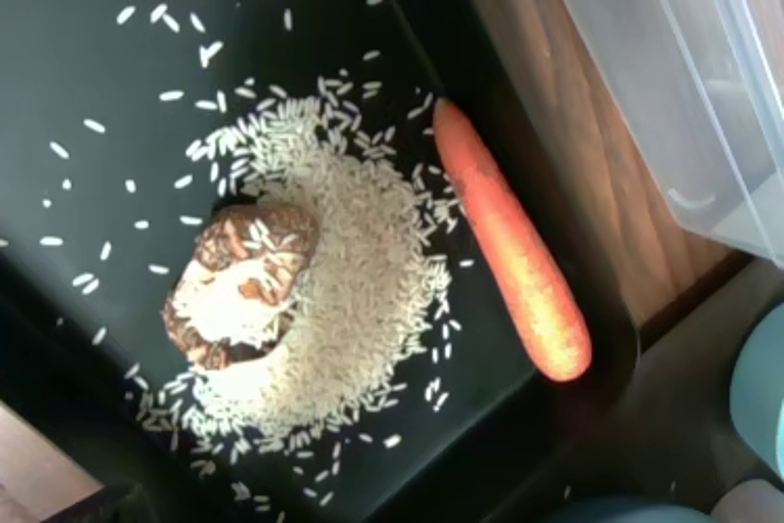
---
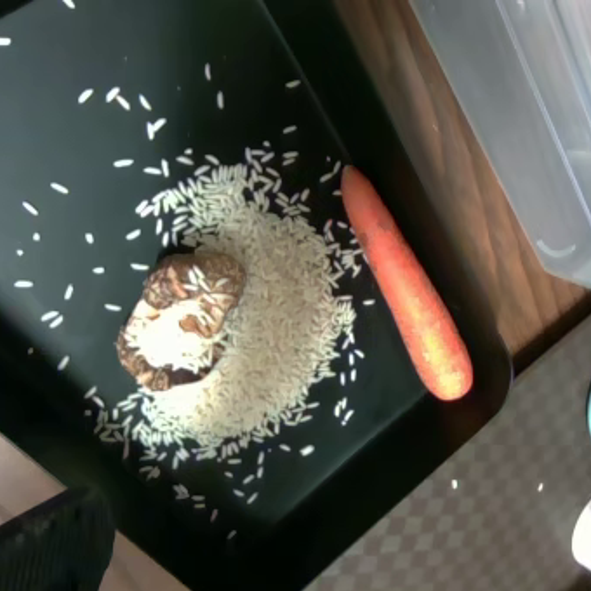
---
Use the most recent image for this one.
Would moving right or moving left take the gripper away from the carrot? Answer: left
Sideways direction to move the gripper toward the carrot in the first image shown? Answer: right
